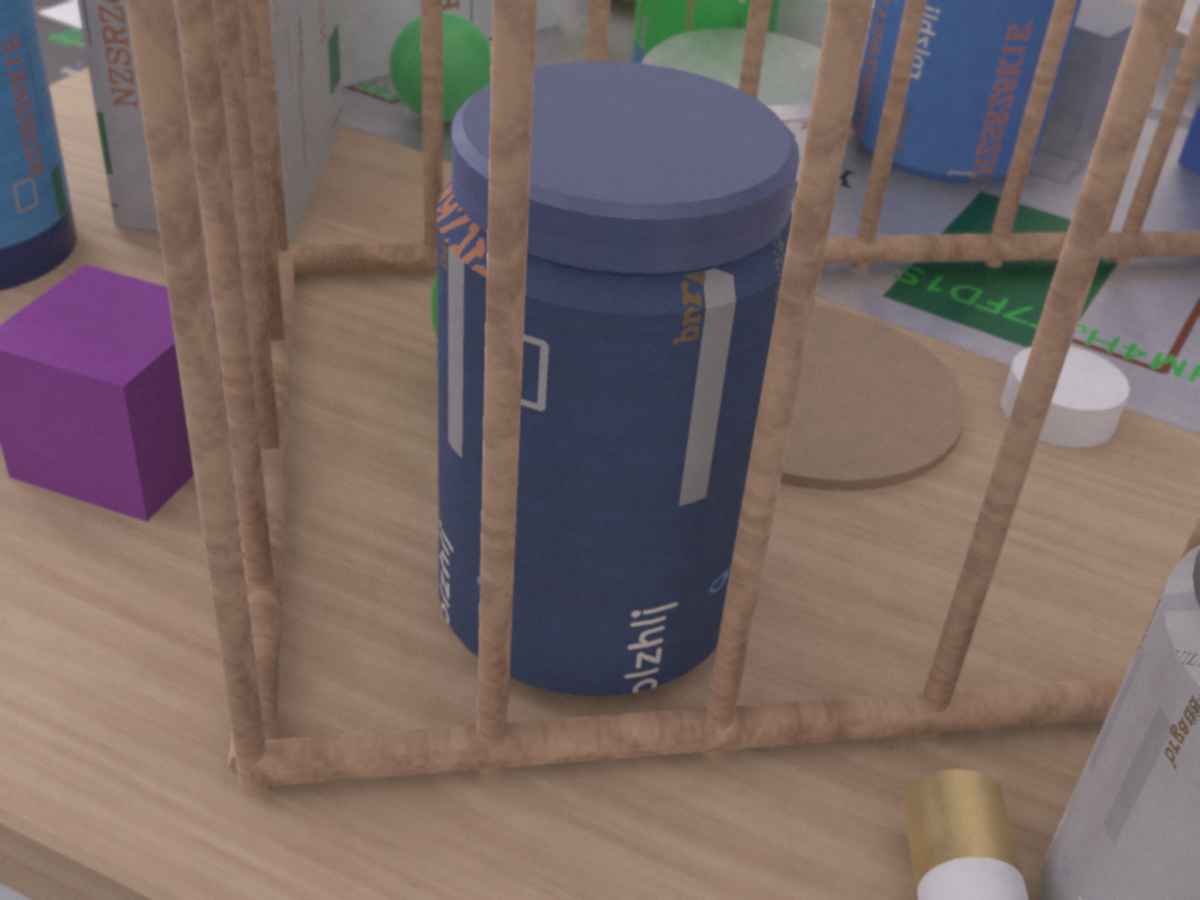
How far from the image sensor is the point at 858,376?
0.43 metres

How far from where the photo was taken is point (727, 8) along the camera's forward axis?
571 mm

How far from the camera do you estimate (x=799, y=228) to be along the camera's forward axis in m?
0.23

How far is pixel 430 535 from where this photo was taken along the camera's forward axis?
36.1 centimetres

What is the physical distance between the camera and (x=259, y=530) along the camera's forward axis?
315 millimetres

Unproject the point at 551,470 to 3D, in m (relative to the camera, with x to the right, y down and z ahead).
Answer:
(-0.010, 0.004, 0.274)

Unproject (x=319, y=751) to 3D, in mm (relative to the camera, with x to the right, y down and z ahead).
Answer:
(-59, 64, 288)

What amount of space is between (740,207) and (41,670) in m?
0.19

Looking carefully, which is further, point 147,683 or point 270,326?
point 270,326

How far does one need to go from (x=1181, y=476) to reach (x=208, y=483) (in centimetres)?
29.2

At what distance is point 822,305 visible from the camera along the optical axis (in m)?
0.47

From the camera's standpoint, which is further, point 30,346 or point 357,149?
point 357,149

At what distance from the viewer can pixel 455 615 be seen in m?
0.32

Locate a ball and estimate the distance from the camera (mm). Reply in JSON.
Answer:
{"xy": [457, 64], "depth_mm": 532}

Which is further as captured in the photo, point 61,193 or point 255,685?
point 61,193

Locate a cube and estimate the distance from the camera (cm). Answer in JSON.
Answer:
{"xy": [96, 394], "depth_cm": 33.6}

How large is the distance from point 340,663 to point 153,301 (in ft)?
0.37

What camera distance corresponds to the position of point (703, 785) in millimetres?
302

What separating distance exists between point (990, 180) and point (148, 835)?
412 mm
